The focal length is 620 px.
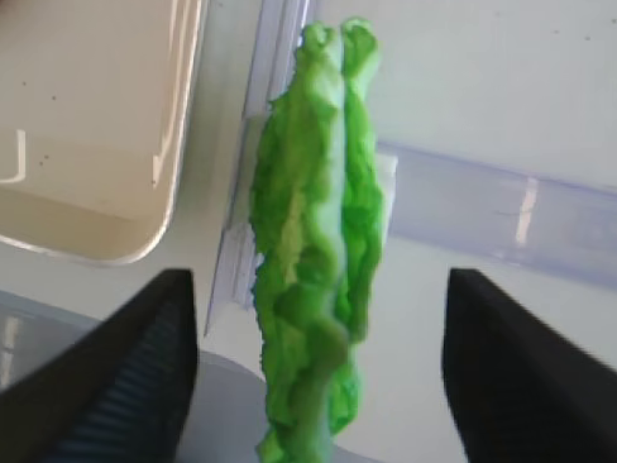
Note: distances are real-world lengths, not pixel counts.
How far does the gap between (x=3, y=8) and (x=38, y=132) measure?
0.047 metres

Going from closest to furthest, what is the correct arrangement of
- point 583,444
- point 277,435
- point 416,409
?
point 583,444 → point 277,435 → point 416,409

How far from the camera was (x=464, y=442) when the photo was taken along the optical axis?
0.112 meters

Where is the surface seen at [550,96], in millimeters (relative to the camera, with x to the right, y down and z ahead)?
(81, -45, 202)

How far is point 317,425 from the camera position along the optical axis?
0.404ft

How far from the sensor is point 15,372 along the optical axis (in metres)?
0.570

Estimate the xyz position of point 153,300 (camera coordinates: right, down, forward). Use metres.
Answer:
(-0.025, 0.011, 0.103)

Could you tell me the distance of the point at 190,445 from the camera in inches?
22.34

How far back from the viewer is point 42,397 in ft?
0.250

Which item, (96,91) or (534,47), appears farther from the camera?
(96,91)

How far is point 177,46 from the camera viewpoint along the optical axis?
222 mm

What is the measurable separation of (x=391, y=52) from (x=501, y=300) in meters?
0.127

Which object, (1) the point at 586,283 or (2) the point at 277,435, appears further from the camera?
(1) the point at 586,283

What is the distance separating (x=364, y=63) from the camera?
5.61 inches

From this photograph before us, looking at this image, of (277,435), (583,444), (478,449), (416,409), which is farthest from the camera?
(416,409)

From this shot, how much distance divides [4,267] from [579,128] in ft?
0.761

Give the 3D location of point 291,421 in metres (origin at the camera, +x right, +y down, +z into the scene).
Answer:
(-0.003, 0.037, 0.123)

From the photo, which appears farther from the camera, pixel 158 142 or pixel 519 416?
pixel 158 142

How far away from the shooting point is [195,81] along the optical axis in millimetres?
221

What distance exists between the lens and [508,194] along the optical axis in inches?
8.44

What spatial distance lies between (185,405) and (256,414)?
1.468 feet

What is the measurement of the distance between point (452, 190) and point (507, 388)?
0.136 meters

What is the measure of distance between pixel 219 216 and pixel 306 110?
128mm
